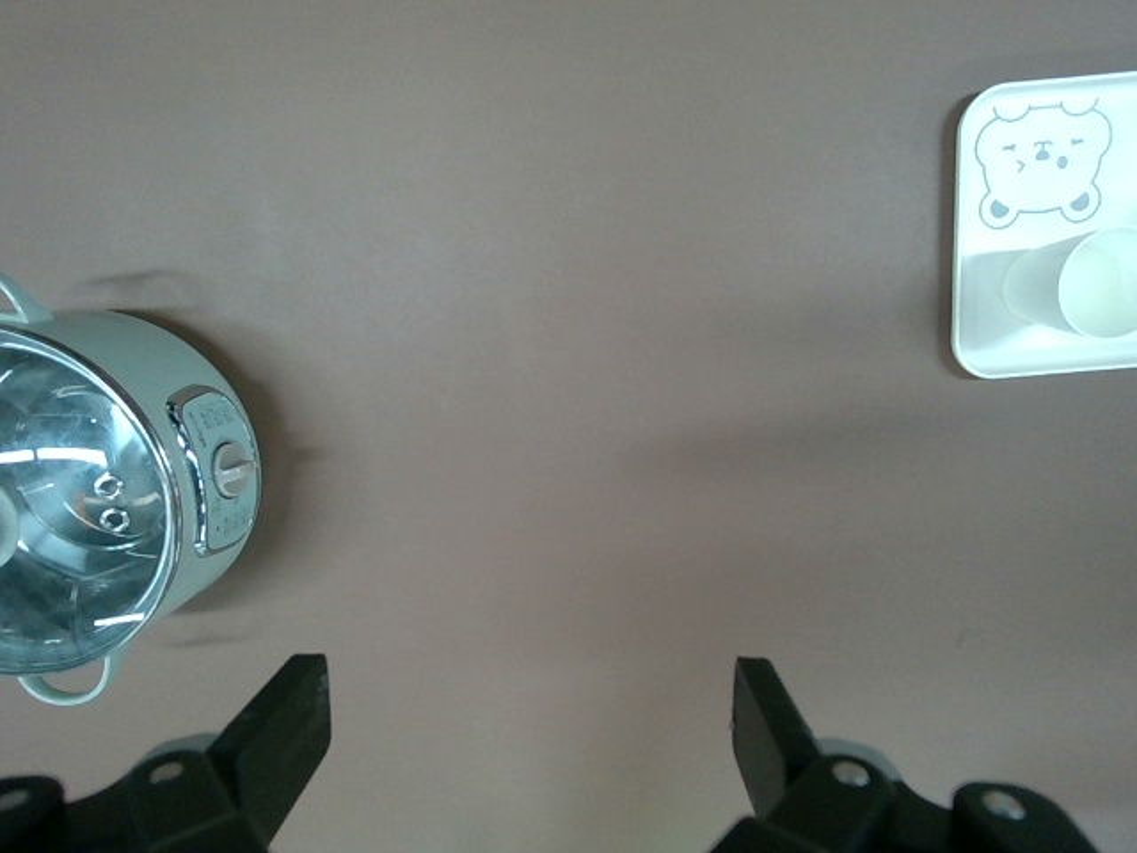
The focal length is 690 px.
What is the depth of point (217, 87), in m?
0.53
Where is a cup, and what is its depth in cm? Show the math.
Location: (1102, 283)
Opposite edges: (1070, 239), (1070, 331)
Size in the image = 331 - 239 = 92 px
Real size ≈ 6.5 cm
Depth = focal length × real size / size in the image = 690 × 6.5 / 92 = 48.8 cm
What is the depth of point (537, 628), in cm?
60.9
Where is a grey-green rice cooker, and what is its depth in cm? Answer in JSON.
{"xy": [109, 498], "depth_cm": 49.8}
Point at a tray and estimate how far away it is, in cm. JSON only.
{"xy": [1050, 361], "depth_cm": 55.4}
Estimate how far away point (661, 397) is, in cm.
56.8
